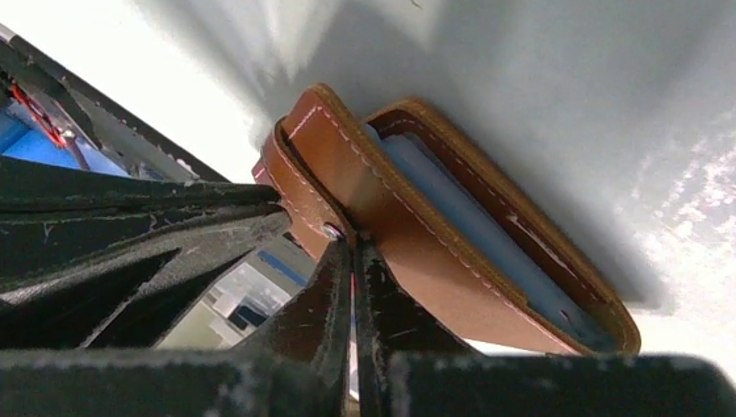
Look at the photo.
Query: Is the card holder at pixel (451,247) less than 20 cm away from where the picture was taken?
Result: Yep
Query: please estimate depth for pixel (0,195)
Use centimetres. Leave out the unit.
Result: 12.0
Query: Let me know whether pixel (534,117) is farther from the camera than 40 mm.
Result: Yep
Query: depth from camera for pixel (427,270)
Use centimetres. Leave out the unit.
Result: 12.1
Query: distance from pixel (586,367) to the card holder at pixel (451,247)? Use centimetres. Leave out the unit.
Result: 7.4
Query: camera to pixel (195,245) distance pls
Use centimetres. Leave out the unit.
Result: 15.3
